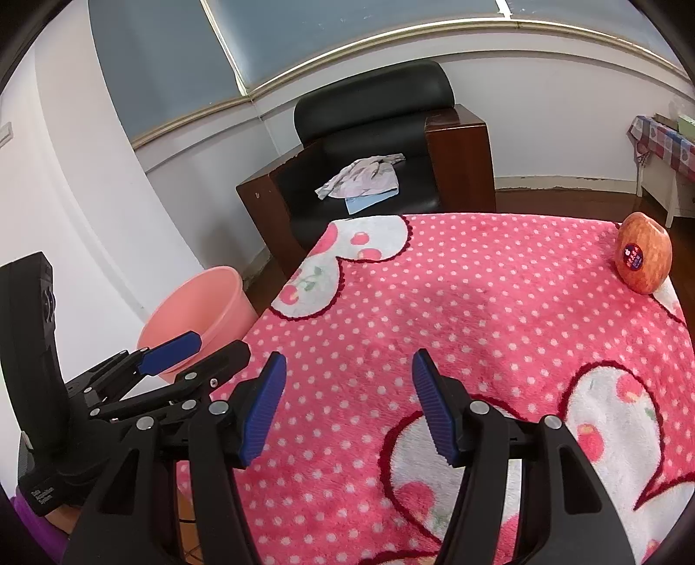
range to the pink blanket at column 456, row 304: 243 millimetres
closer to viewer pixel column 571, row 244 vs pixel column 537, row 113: pixel column 571, row 244
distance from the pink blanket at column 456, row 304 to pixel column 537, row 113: 1436 millimetres
